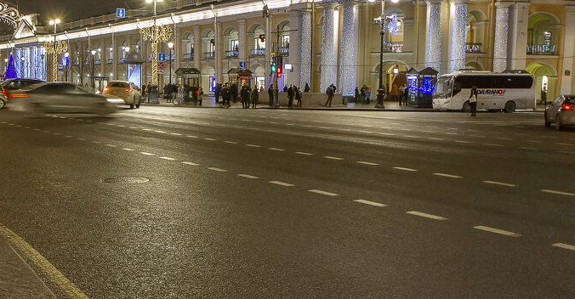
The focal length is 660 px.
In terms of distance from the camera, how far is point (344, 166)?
12.0 m

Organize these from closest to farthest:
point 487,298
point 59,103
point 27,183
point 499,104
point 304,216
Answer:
point 487,298 → point 304,216 → point 27,183 → point 59,103 → point 499,104

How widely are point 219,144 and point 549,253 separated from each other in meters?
9.91

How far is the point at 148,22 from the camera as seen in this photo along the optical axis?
233 feet

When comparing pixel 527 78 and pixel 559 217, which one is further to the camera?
pixel 527 78

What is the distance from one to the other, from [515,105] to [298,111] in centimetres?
1688

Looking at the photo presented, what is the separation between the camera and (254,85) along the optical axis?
60.1 m

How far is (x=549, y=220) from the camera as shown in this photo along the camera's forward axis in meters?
7.90

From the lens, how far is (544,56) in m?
55.5

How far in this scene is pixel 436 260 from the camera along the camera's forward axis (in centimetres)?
591

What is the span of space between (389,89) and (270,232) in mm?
49527

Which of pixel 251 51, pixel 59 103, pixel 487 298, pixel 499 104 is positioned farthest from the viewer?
pixel 251 51

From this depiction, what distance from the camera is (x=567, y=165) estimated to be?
45.1 feet

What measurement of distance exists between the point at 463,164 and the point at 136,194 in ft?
22.9

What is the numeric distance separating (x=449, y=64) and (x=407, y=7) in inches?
218

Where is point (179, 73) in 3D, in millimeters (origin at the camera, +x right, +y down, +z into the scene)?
(-8959, -6342, 53902)

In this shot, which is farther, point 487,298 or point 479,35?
point 479,35

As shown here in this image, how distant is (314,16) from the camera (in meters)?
52.8

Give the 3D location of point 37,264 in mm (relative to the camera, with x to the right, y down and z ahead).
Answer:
(-2030, 942, 5166)

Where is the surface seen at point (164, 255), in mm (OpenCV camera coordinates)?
(-1065, 918, 5642)

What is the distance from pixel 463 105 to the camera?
45.0 m

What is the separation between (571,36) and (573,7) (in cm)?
236

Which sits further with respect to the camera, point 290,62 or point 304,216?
point 290,62
